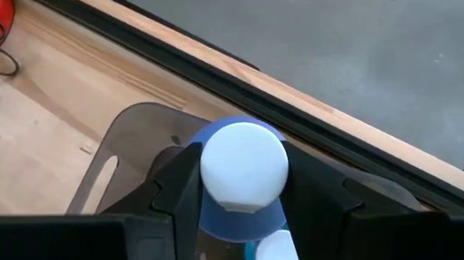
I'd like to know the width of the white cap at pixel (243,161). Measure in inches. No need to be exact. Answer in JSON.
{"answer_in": 1}
